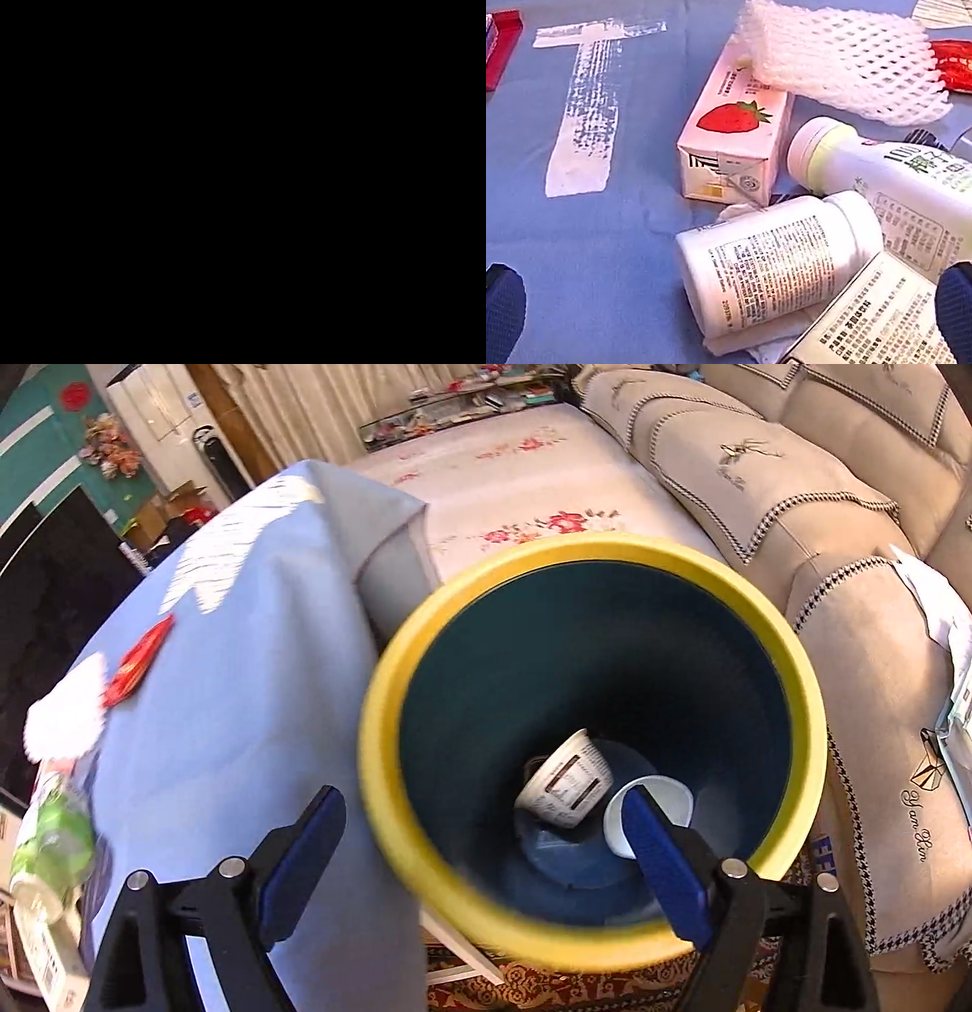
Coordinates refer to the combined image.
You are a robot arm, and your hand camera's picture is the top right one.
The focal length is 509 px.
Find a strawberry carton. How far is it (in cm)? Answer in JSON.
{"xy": [733, 130], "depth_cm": 26.6}
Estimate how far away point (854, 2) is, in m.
0.445
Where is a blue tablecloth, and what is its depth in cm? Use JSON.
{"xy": [497, 201], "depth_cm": 28.3}
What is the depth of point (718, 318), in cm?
19.0
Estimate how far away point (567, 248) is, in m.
0.256
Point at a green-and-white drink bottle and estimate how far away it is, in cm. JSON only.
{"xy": [926, 201], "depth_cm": 19.5}
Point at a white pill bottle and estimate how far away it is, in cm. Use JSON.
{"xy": [778, 260], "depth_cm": 19.3}
